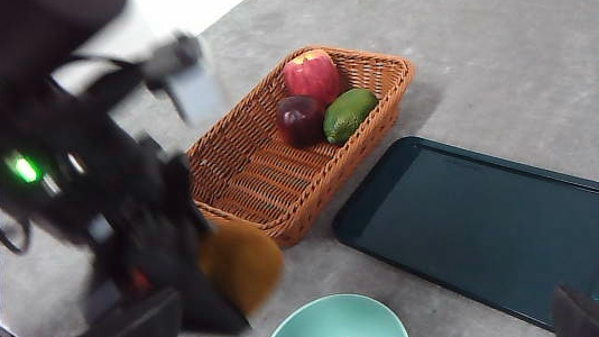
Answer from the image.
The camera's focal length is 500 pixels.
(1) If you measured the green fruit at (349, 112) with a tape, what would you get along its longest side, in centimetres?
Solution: 7.6 centimetres
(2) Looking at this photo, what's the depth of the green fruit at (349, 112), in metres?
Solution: 0.580 metres
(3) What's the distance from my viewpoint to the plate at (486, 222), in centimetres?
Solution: 49.6 centimetres
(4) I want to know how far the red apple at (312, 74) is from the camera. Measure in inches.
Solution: 24.5 inches
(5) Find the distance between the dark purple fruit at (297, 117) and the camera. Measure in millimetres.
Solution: 590 millimetres
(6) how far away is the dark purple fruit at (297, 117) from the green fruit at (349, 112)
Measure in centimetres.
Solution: 6.2 centimetres
